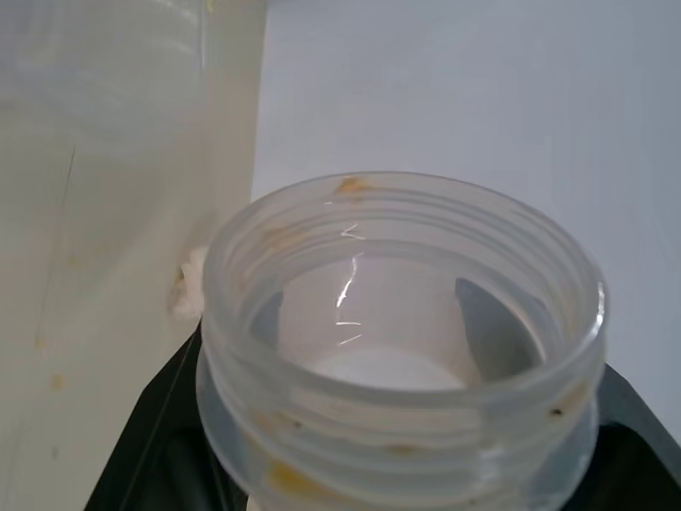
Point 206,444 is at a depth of 6.5 cm.
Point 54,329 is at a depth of 27.5 cm.
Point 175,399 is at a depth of 6.6 cm.
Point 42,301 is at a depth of 26.4 cm.
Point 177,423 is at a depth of 6.3 cm.
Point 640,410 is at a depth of 6.7 cm.
